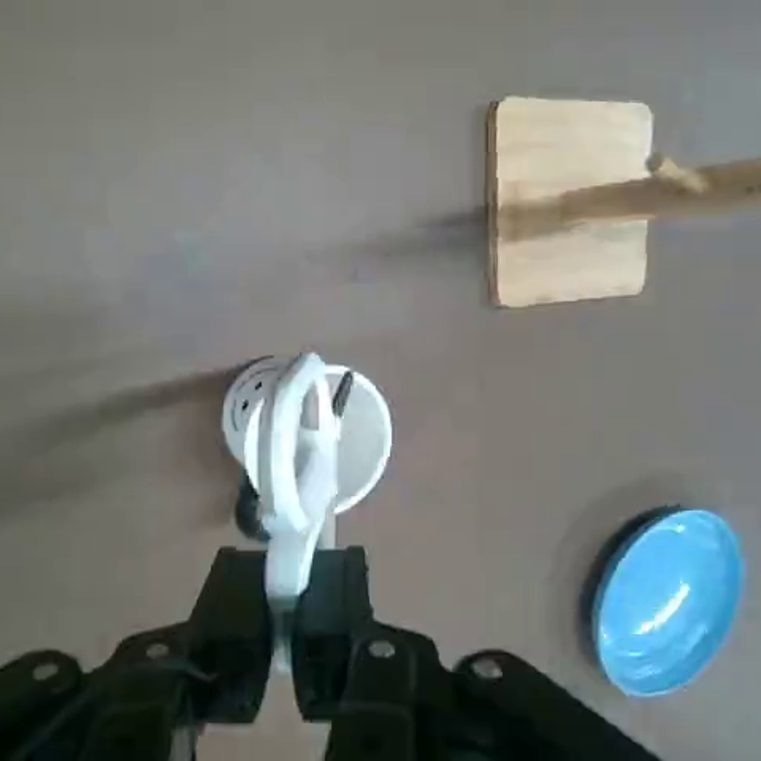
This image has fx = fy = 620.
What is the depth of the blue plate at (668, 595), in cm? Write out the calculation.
Real size ≈ 20.0 cm
Edge pixels: (627, 694), (706, 510)
Size in pixels = sqrt((706 - 627)^2 + (694 - 510)^2) = 200 px
Distance from the camera = focal length * real size / size in pixels = 620 * 20.0 / 200 = 62.0 cm
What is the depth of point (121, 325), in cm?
39.7
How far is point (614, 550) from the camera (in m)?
0.603
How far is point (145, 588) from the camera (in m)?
0.432
